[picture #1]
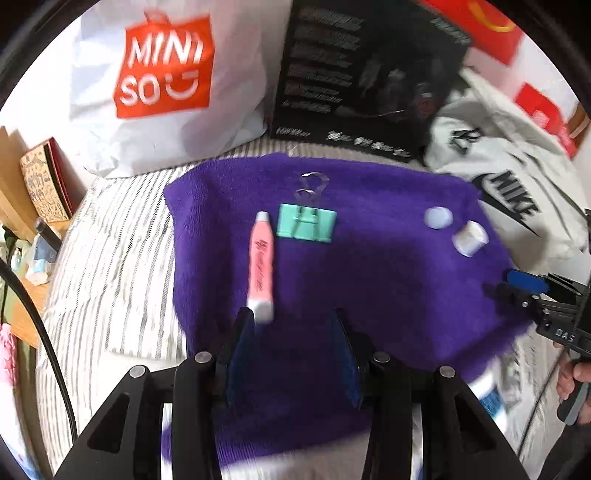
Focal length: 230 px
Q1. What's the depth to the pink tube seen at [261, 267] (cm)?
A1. 15.4

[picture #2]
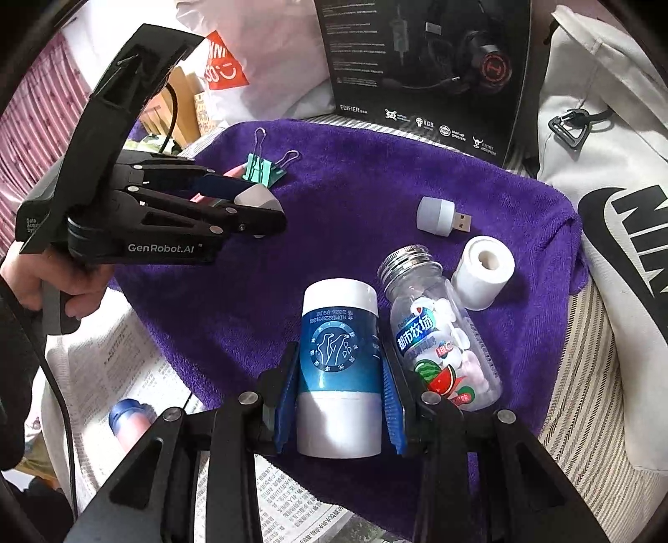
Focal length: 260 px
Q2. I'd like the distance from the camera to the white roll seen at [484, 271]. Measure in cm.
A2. 10.8

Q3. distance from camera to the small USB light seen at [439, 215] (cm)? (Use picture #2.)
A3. 14.2

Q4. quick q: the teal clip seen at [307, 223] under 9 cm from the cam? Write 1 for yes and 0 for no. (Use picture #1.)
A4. 0

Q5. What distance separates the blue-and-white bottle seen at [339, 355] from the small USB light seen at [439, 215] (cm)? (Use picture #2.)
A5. 10.3

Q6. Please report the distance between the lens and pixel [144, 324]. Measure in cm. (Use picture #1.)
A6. 13.5

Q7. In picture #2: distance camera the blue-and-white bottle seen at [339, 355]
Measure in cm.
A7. 9.4

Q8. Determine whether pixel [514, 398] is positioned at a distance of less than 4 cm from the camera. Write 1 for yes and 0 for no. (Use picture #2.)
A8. 0

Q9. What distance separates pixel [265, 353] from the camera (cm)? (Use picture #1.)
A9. 13.6

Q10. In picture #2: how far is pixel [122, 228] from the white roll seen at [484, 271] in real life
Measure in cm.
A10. 16.4

